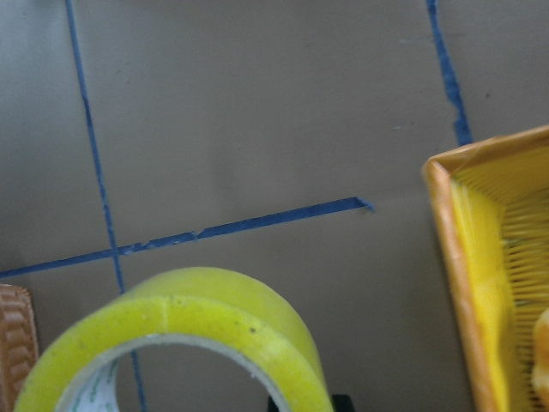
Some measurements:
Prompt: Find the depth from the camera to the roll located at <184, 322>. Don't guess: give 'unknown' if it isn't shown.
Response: 11.0 cm

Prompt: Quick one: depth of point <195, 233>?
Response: 42.2 cm

